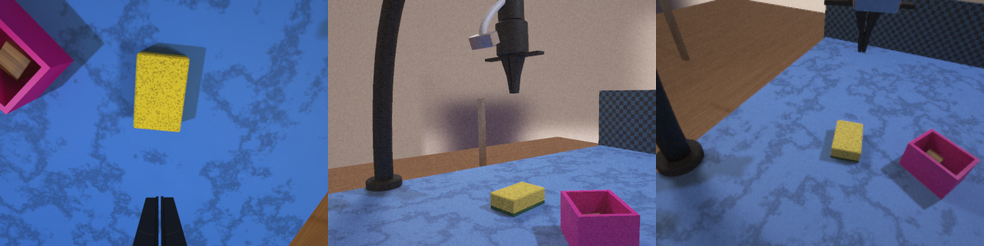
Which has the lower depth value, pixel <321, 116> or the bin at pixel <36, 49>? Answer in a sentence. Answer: It's the bin at pixel <36, 49>.
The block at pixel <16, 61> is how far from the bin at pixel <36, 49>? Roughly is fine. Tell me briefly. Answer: Around 2 inches.
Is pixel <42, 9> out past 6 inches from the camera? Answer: Yep.
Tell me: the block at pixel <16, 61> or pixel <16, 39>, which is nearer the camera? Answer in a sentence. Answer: I'd say pixel <16, 39>.
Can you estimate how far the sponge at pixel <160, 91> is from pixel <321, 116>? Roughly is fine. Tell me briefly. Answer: 10 inches
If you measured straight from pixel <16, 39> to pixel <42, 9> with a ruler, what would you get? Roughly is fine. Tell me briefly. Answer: roughly 3 inches
